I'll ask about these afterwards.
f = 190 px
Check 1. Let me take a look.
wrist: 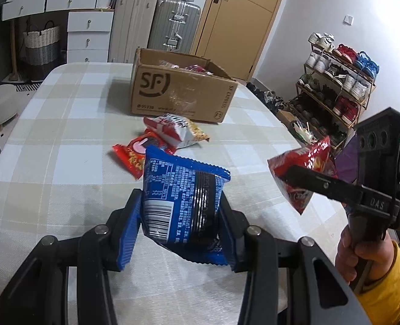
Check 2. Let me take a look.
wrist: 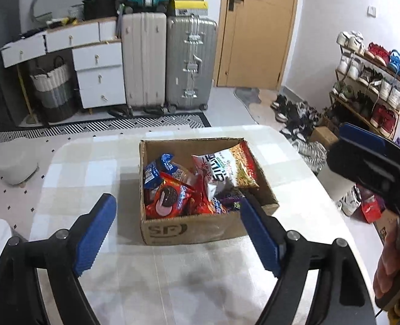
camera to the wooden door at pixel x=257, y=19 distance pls around 182.3 cm
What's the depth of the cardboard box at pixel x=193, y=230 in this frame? around 33.1 cm
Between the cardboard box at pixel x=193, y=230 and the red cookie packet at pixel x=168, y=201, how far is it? around 7.1 cm
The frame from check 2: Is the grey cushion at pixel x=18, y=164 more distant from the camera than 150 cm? no
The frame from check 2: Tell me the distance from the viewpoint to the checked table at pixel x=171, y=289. around 29.5 cm
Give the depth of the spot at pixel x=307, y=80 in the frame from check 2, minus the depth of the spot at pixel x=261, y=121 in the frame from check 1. 161.4 cm
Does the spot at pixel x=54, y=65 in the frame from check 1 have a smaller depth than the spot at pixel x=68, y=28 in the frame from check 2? no
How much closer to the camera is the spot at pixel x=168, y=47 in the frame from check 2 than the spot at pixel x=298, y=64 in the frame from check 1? 80.7 cm
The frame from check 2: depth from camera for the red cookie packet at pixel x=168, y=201 around 33.7 cm
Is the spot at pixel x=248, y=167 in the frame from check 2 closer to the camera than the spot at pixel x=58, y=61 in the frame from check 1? yes
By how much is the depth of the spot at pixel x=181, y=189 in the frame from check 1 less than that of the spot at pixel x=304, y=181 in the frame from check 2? 43.1 cm
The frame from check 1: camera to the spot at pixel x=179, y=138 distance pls around 32.9 cm
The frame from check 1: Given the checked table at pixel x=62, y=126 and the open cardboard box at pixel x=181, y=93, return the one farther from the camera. the open cardboard box
